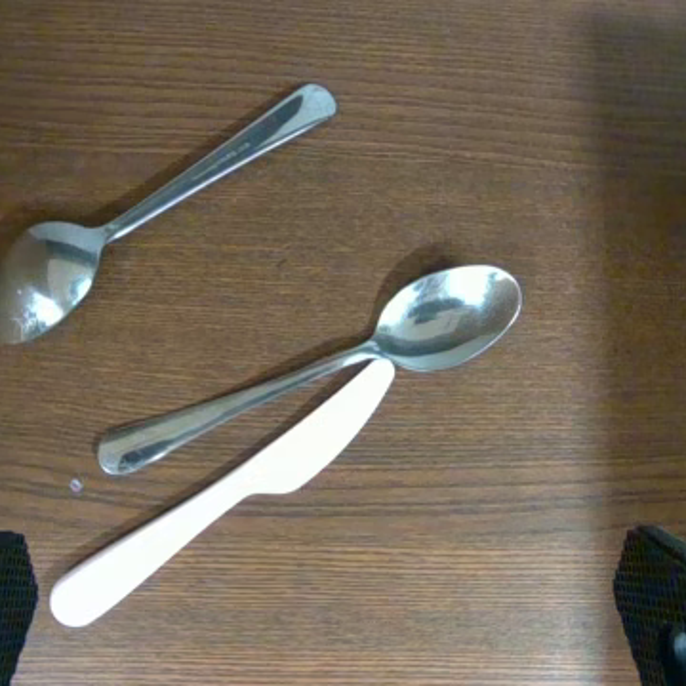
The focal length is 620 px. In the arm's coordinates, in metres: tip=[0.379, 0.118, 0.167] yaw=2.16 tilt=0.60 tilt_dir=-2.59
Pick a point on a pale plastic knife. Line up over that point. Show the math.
Pale plastic knife: at (279, 469)
Spot straight below the gripper: (314, 478)
Error right in the image ≈ -0.016 m
Error up in the image ≈ 0.003 m
Image right, in the arm's axes = (cos(yaw), sin(yaw)) = (cos(2.16), sin(2.16)) = (-0.556, 0.831)
Image up, in the arm's axes = (-sin(yaw), cos(yaw)) = (-0.831, -0.556)
Move = error right × image right + error up × image up = -0.016 × (-0.556, 0.831) + 0.003 × (-0.831, -0.556) = (0.006, -0.015) m
Target = tip + move = (0.379, 0.118) + (0.006, -0.015) = (0.385, 0.103) m
Distance to move = √(0.006² + (-0.015)²) = 0.016 m
Lined up already (within 0.02 m)? 0.016 < 0.02, so yes
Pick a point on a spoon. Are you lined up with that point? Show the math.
Spoon: at (448, 315)
Spot straight below the gripper: (314, 478)
Error right in the image ≈ 0.059 m
Error up in the image ≈ 0.072 m
Image right, in the arm's axes = (cos(yaw), sin(yaw)) = (cos(2.16), sin(2.16)) = (-0.556, 0.831)
Image up, in the arm's axes = (-sin(yaw), cos(yaw)) = (-0.831, -0.556)
Move = error right × image right + error up × image up = 0.059 × (-0.556, 0.831) + 0.072 × (-0.831, -0.556) = (-0.093, 0.009) m
Target = tip + move = (0.379, 0.118) + (-0.093, 0.009) = (0.286, 0.127) m
Distance to move = √((-0.093)² + 0.009²) = 0.093 m
Lined up (within 0.02 m)? 0.093 ≥ 0.02, so no
